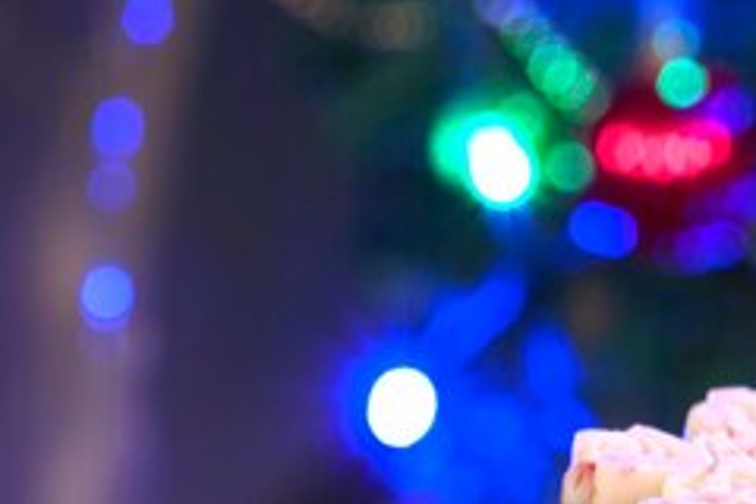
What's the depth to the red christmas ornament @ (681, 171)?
43.8 in
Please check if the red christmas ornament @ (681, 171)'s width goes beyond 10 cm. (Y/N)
N
